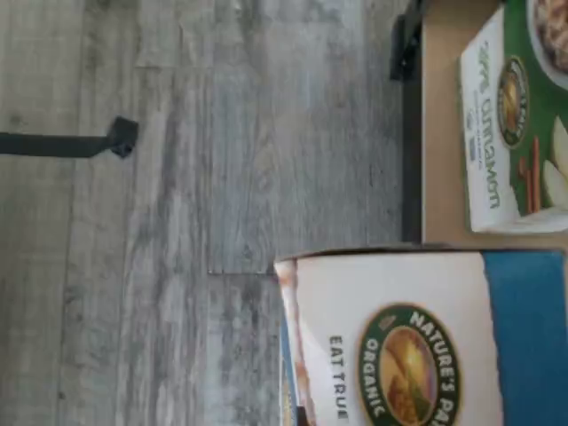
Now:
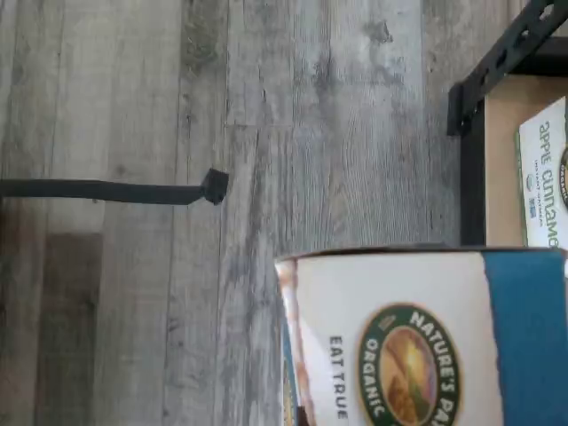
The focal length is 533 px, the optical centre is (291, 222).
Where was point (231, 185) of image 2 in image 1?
[141, 135]
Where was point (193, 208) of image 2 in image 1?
[96, 162]
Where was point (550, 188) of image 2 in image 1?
[489, 121]
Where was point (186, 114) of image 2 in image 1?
[91, 55]
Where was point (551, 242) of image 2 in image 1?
[490, 186]
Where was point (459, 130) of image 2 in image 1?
[401, 71]
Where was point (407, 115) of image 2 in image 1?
[345, 57]
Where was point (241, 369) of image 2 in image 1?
[149, 346]
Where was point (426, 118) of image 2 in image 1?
[366, 60]
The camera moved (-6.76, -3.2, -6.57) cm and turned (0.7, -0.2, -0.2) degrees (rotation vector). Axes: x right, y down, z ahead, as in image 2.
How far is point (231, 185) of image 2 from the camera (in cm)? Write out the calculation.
Same point in image 1: (141, 135)
Lens distortion: small
Corrected for the turn = (141, 135) rotated by (-0.7, 0.2, 0.2) degrees = (144, 141)
Disparity in x = 144 − 231 = -87 px
Pixels from centre = 144 − 291 = -147 px
Depth = (focal length × move right − pixels from centre × move ahead) / disparity = (533 × (-6.76) − (-147) × (-6.57)) / (-87) = (-3603.08 − 965.79) / (-87) = -4568.87 / (-87) = 52.5 cm
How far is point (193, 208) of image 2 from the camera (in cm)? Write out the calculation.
Same point in image 1: (96, 162)
Lens distortion: small
Corrected for the turn = (96, 162) rotated by (-0.7, 0.2, 0.2) degrees = (99, 168)
Disparity in x = 99 − 193 = -94 px
Pixels from centre = 99 − 291 = -192 px
Depth = (focal length × move right − pixels from centre × move ahead) / disparity = (533 × (-6.76) − (-192) × (-6.57)) / (-94) = (-3603.08 − 1261.44) / (-94) = -4864.52 / (-94) = 51.8 cm
